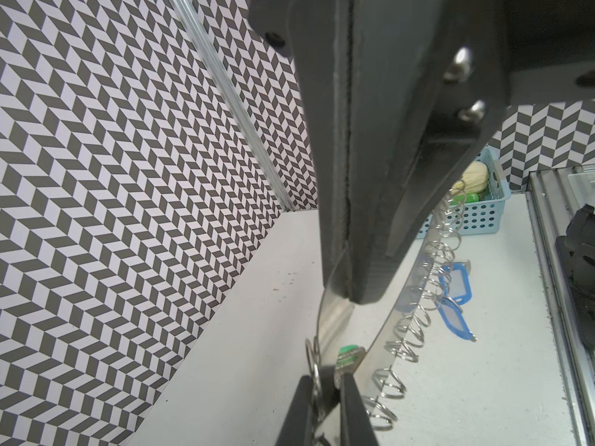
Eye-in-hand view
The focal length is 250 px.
Work out whether point (238,264) or point (537,197) is the more distant one. Point (238,264)
How far back from the lens is point (177,420)? 0.474m
dist point (177,420) to point (157,347)? 0.144m
